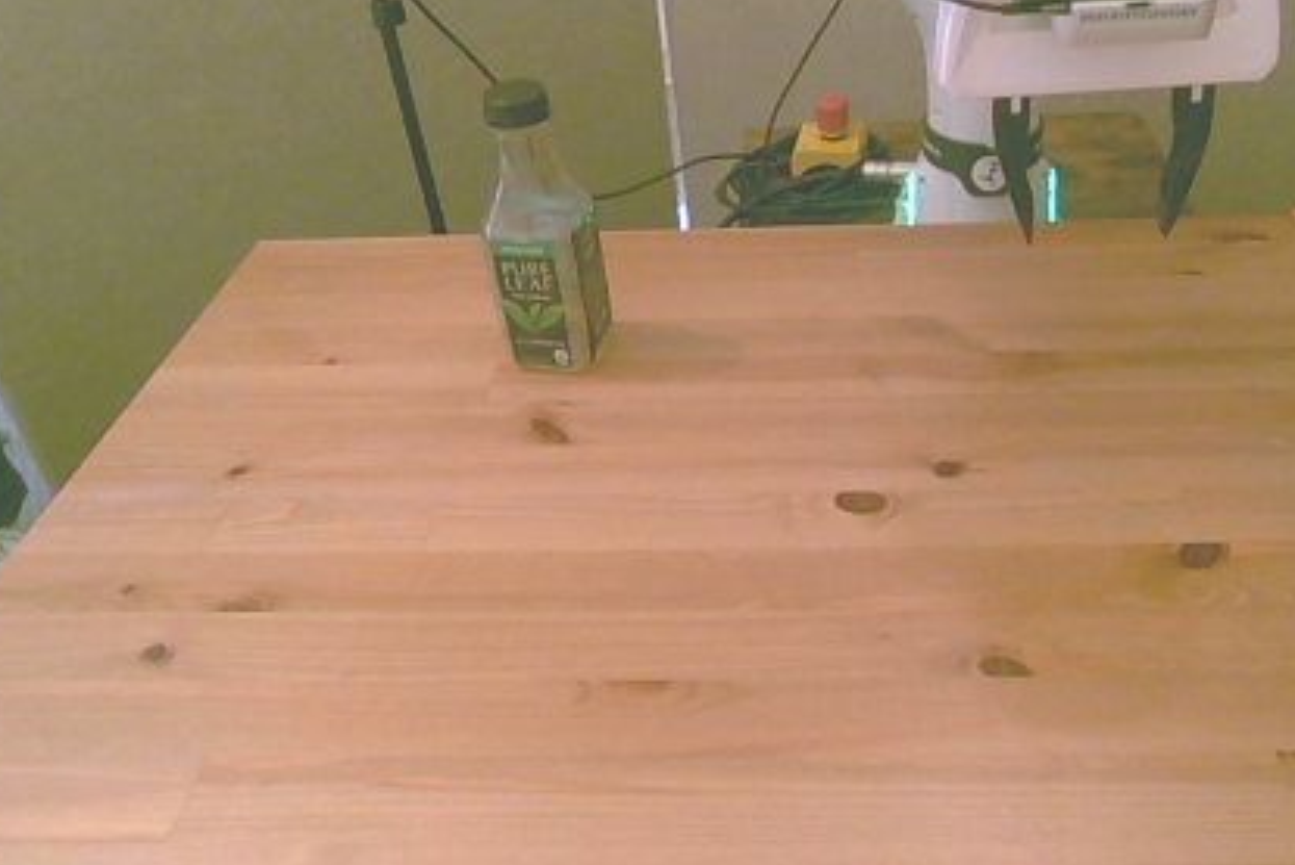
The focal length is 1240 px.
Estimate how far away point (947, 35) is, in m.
0.702
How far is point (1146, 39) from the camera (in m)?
0.707
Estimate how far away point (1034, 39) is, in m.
0.707
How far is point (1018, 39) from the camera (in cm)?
70.7
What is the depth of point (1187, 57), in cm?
71.2
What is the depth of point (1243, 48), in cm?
71.0
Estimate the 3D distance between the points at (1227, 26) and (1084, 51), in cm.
8.2
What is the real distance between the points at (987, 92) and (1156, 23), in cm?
10.1
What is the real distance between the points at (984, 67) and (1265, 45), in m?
0.161
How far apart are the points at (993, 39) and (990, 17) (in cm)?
1.2
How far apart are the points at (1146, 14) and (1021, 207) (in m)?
0.134
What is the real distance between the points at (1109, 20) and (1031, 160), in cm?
9.3
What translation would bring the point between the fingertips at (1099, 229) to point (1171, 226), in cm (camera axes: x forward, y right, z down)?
-1.2, 4.2, -0.1
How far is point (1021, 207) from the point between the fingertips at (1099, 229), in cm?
5.7
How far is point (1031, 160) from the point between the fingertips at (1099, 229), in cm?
7.1
